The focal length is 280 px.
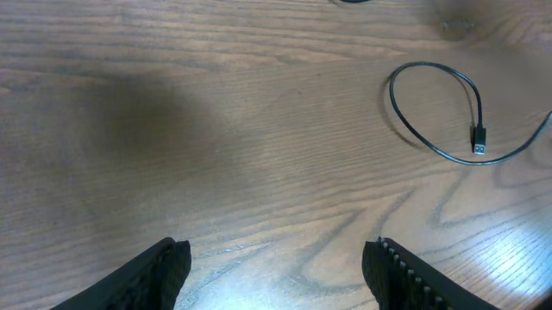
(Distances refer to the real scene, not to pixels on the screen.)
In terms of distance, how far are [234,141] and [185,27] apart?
0.131 metres

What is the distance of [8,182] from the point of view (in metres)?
0.206

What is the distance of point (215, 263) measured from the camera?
241mm

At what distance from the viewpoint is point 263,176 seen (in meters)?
0.277

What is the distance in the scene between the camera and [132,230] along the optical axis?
0.226 m

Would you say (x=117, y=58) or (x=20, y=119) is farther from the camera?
(x=117, y=58)

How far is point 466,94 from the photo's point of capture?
421mm

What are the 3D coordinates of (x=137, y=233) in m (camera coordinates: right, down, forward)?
(-0.114, 0.064, 0.227)

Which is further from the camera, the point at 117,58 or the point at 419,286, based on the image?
the point at 117,58

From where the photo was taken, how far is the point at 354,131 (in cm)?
33.0

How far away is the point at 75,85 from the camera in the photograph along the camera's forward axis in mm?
238

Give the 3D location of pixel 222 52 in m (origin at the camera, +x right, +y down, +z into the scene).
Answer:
(-0.059, -0.109, 0.296)

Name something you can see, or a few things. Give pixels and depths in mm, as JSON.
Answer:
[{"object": "plug", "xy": [480, 140], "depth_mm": 394}]

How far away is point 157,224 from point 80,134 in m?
0.098

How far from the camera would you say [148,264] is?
0.075m

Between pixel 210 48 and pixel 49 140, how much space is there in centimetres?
16.6

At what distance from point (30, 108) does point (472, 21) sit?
0.624 metres

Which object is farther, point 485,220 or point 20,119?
point 485,220
